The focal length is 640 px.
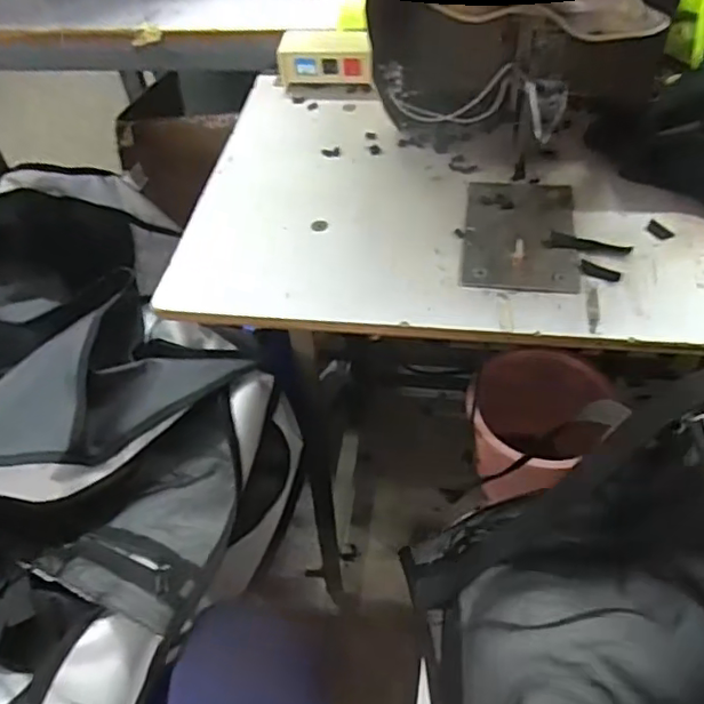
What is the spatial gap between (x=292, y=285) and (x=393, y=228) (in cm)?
11.1

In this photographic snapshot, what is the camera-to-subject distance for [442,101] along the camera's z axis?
71.5cm

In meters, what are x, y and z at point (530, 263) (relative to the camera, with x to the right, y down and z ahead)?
(0.148, -0.073, 0.533)

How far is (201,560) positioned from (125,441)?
0.536ft

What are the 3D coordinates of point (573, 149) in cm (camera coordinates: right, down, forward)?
(21.6, -19.8, 62.8)

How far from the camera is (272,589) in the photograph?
3.217 feet

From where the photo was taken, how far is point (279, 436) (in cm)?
66.3

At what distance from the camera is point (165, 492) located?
63.2 cm

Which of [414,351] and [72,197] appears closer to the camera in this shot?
[72,197]

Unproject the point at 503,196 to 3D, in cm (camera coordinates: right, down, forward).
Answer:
(13.9, -14.4, 59.3)

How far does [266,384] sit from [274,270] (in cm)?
15.1

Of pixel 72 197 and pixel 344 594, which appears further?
pixel 344 594

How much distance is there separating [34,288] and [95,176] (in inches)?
8.03

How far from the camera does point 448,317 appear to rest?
50.3 cm

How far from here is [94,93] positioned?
7.483 feet

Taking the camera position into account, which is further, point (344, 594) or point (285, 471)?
point (344, 594)

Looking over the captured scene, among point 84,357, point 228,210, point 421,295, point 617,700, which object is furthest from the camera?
point 84,357

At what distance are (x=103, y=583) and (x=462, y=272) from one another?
0.410 metres

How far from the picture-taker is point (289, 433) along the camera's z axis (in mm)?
680

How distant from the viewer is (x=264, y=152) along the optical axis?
2.156 feet

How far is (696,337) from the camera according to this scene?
0.470 m

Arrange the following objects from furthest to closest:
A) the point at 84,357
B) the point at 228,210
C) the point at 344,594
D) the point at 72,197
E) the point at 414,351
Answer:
1. the point at 414,351
2. the point at 344,594
3. the point at 72,197
4. the point at 84,357
5. the point at 228,210

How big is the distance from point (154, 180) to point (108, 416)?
0.600 meters
